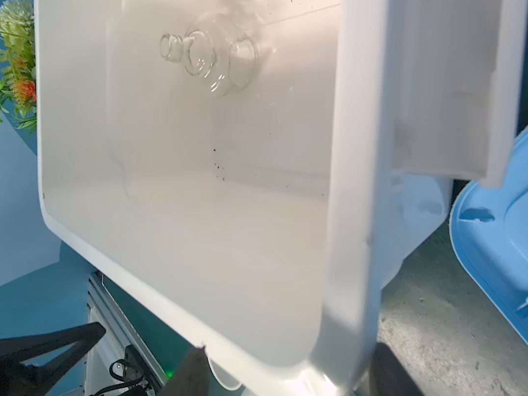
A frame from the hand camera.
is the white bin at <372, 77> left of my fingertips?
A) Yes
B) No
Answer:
B
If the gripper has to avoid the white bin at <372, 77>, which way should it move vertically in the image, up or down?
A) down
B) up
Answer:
A
